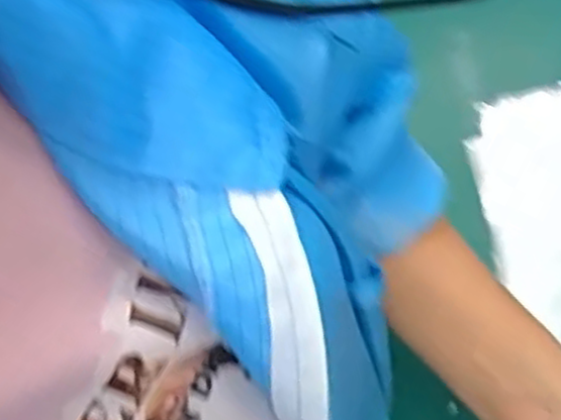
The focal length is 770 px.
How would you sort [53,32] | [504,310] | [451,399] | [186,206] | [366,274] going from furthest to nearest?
[451,399] → [504,310] → [366,274] → [186,206] → [53,32]

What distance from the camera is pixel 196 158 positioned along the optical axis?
0.751 ft

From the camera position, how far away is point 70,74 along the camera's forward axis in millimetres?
205

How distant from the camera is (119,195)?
219 millimetres

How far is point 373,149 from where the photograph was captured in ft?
1.191

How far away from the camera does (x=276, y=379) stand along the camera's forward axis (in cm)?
21.7

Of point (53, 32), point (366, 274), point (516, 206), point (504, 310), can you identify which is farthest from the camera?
point (516, 206)

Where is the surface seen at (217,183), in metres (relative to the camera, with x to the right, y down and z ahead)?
(-0.018, -0.008, 0.229)

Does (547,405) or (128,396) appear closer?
(128,396)

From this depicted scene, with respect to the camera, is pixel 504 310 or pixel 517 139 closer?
pixel 504 310

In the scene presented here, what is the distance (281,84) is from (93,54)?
8.4cm

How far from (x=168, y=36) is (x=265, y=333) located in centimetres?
9.1

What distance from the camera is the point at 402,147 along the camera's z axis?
405 mm

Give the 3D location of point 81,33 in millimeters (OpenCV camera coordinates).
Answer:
(-51, -45, 208)

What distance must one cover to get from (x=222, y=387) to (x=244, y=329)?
0.026 meters

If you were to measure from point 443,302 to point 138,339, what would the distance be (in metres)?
0.200

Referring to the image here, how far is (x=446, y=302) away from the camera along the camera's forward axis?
37.1 centimetres

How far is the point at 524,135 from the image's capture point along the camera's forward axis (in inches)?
25.22

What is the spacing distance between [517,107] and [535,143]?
40mm

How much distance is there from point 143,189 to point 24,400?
2.53 inches

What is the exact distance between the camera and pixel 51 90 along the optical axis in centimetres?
20.5

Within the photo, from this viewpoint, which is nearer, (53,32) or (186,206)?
(53,32)

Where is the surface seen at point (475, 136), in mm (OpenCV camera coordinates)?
(169, -64, 653)
